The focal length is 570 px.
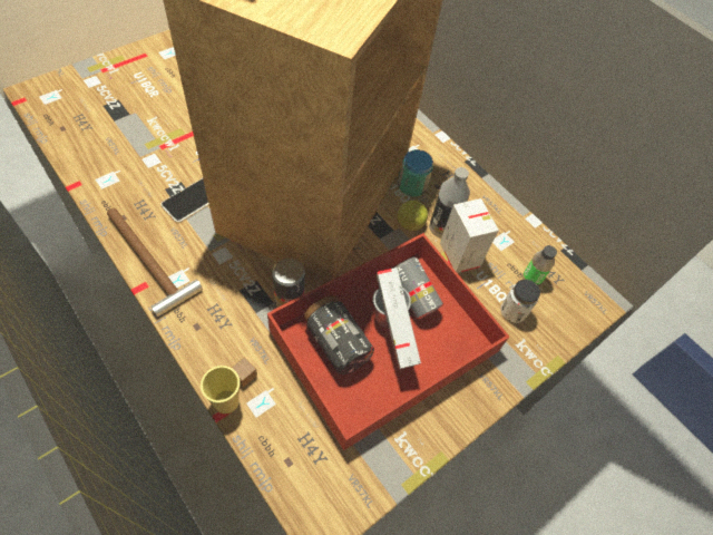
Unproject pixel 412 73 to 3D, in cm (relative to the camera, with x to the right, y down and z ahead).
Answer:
(12.0, -41.5, 121.2)

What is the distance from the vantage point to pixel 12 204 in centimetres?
228.5

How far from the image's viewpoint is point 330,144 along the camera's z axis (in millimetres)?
914

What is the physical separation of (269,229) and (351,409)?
413 mm

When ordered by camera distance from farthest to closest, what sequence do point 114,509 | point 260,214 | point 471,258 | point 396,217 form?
point 396,217 > point 471,258 > point 260,214 > point 114,509

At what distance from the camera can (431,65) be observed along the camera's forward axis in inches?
58.03

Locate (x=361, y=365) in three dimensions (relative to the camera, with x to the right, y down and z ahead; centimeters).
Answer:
(1.0, 20.0, 116.7)

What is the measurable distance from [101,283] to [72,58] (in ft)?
2.819

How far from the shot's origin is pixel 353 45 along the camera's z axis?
779 mm

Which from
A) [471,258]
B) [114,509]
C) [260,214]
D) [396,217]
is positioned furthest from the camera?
[396,217]

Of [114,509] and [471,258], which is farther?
[471,258]

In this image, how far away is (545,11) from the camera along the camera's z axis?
1.123 meters

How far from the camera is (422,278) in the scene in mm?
1215

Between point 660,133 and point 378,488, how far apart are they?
84.4 centimetres

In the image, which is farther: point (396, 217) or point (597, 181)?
point (396, 217)

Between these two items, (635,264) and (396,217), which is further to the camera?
(396,217)

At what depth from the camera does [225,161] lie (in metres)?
1.085

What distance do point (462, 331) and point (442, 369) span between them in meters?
0.104

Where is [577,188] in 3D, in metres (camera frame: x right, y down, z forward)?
(0.499, -0.177, 1.281)

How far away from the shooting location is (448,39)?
1379mm

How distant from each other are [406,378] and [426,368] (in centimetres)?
5.0

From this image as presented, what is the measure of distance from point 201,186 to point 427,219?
0.558 m

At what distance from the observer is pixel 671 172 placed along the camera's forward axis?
107.5 cm
